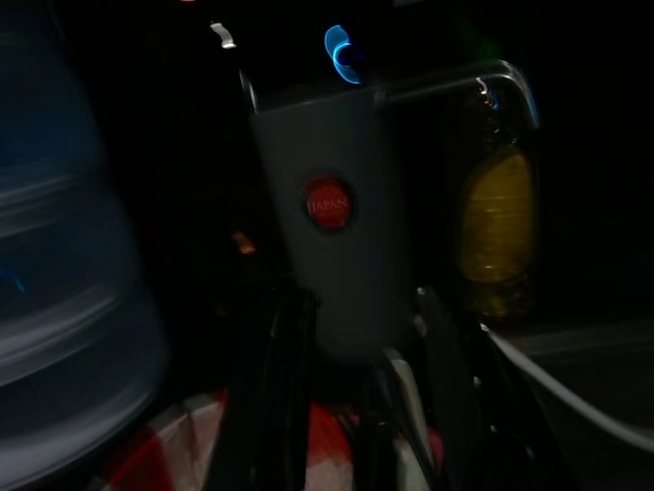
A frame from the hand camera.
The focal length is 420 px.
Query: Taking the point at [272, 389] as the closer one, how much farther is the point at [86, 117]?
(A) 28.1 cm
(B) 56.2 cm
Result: (A) 28.1 cm
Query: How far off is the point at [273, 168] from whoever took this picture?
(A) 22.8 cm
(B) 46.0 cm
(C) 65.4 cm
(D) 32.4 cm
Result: (D) 32.4 cm
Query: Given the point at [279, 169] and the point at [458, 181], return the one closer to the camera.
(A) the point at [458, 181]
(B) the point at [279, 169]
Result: (B) the point at [279, 169]
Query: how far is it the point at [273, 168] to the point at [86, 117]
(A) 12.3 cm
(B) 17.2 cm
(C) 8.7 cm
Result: (B) 17.2 cm
